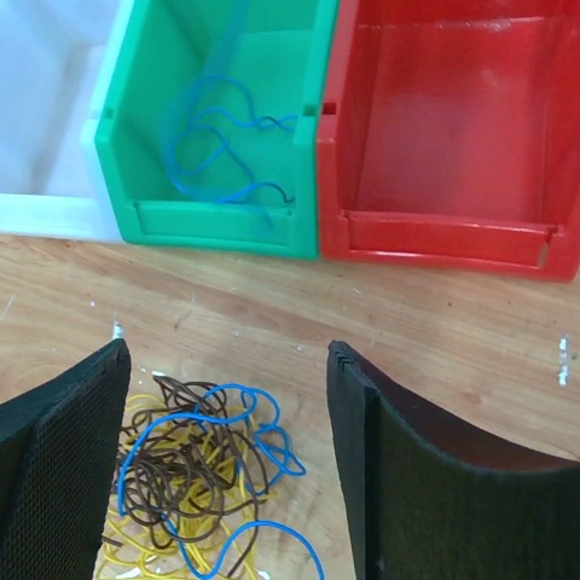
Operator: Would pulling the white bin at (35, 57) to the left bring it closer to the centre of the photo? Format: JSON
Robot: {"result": "no"}
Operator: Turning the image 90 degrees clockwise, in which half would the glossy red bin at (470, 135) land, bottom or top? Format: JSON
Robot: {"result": "bottom"}
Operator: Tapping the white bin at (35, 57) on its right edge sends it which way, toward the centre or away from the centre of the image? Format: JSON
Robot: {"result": "away from the centre"}
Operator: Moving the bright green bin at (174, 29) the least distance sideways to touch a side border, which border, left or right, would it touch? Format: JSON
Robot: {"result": "left"}
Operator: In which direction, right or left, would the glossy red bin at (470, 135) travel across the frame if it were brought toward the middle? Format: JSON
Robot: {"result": "left"}
